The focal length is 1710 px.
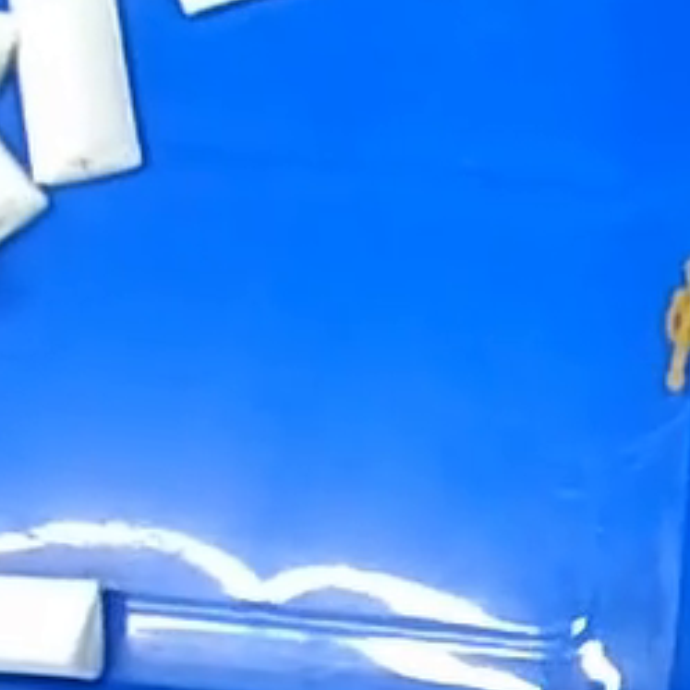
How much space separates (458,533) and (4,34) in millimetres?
133

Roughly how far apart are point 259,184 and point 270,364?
0.119ft

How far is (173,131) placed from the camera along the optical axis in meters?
0.341

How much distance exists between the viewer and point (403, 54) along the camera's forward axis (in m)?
0.344

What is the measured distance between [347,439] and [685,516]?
6.7 cm

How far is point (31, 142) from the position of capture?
0.336m

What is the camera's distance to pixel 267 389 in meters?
0.335

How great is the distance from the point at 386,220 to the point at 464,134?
2.3 cm

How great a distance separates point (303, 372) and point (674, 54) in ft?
0.323

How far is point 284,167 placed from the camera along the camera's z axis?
0.342 metres

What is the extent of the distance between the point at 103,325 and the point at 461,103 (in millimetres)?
83

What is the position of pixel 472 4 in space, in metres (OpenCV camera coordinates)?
(0.026, -0.069, 0.344)

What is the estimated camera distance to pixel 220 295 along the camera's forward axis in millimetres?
339

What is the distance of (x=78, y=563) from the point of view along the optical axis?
31.9 centimetres

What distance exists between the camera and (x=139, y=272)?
0.338m

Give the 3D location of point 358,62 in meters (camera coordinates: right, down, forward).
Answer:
(0.003, -0.057, 0.344)

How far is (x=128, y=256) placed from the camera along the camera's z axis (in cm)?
33.8

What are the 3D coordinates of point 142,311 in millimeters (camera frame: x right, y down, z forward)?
(-39, -7, 337)
